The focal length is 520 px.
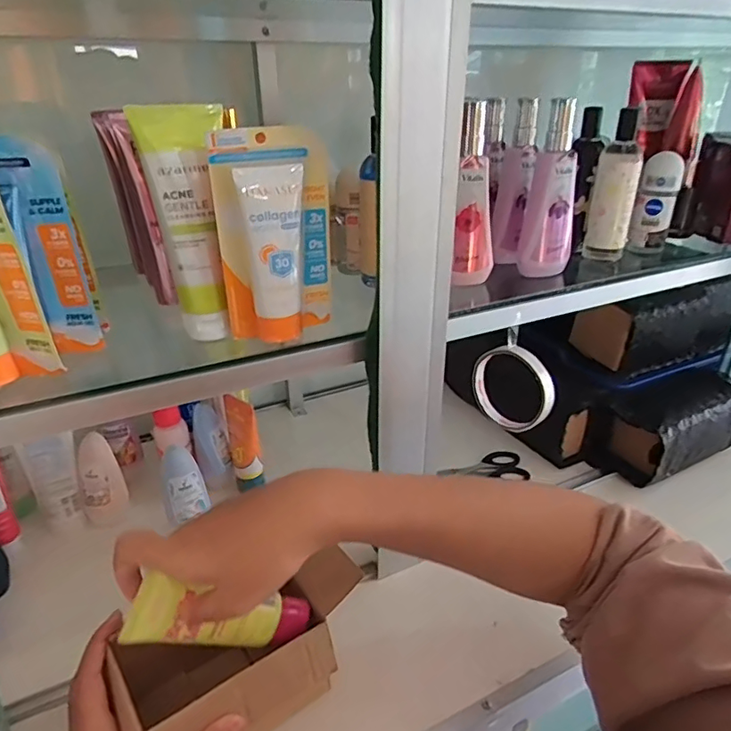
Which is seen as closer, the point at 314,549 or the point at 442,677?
the point at 314,549

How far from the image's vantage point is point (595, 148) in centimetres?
54.3

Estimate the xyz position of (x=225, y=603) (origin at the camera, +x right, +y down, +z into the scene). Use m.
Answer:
(-0.083, 0.141, 0.311)

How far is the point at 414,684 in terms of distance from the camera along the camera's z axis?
1.514ft

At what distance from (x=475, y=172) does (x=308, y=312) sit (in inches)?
7.53

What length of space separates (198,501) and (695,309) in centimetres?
64.5

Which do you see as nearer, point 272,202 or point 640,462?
point 272,202

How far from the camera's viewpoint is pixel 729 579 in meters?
0.306

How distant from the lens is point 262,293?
37.2 centimetres

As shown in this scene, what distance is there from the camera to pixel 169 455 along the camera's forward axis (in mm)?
518

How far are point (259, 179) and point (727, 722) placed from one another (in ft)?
1.267

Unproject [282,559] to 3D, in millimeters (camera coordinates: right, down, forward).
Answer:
(-49, 113, 306)

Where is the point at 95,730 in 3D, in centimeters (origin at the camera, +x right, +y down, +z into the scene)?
(-16.9, 22.9, 32.8)

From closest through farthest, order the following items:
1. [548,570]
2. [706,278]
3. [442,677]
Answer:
[548,570], [442,677], [706,278]

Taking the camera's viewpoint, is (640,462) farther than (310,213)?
Yes

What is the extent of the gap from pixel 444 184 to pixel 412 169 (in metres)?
0.029

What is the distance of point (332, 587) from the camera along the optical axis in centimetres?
39.8

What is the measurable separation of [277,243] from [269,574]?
21.0 cm

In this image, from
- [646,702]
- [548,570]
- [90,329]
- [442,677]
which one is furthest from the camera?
[442,677]

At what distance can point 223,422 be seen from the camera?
58.7 centimetres

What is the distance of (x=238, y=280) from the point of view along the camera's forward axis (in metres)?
0.375

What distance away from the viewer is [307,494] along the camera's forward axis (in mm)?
308

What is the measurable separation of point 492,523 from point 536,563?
0.040m
